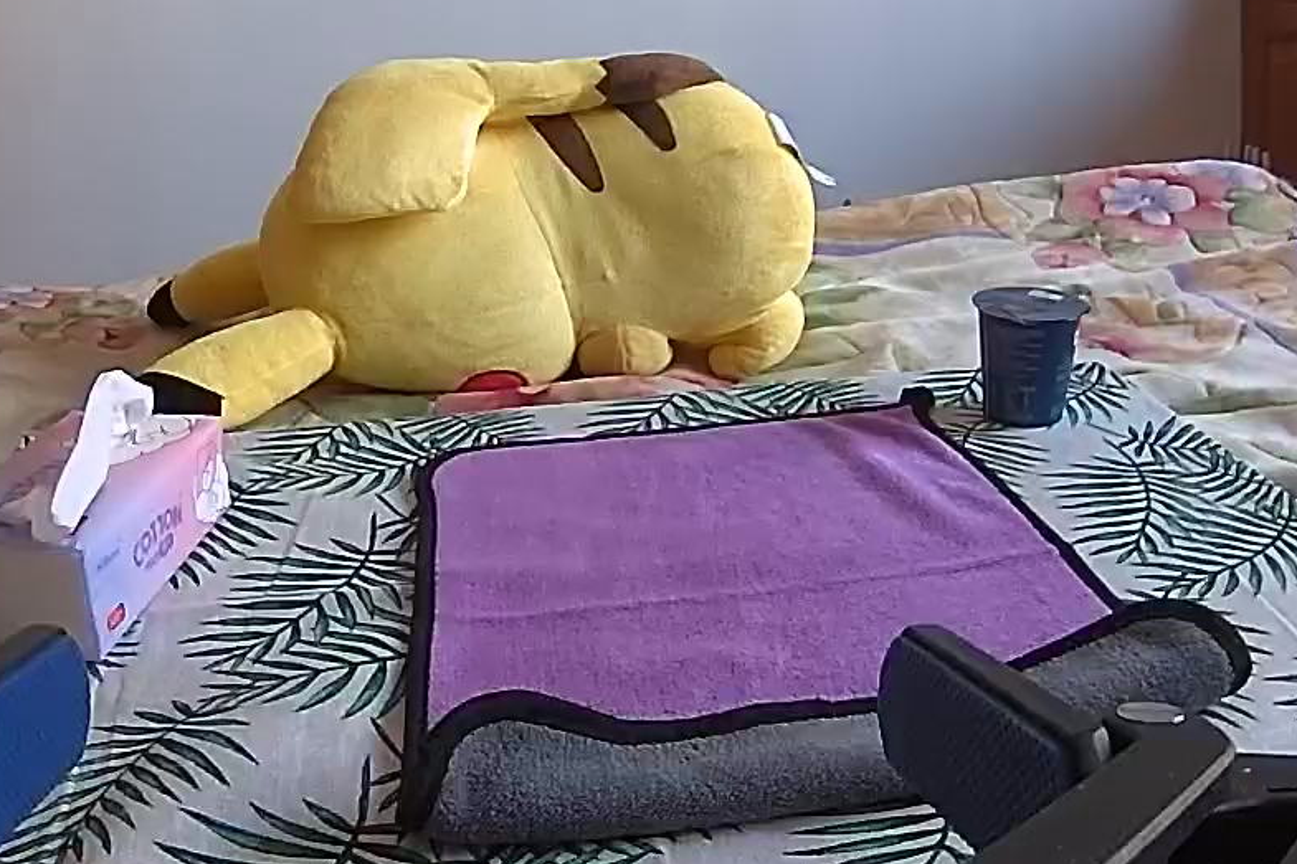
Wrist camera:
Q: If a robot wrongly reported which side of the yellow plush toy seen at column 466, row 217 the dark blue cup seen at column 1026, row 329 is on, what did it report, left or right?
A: Left
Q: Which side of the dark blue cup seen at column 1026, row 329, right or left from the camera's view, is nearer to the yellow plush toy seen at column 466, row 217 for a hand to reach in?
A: Left
